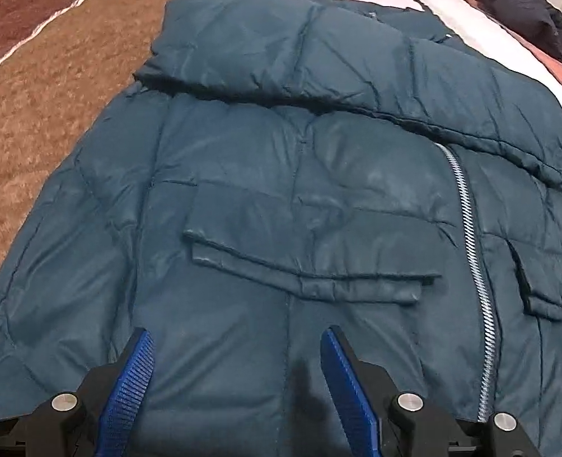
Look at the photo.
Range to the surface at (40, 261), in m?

0.141m

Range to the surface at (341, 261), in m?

0.173m

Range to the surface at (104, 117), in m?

0.212m

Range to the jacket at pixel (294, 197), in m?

0.198m

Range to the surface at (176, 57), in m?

0.229m

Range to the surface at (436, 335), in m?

0.157m

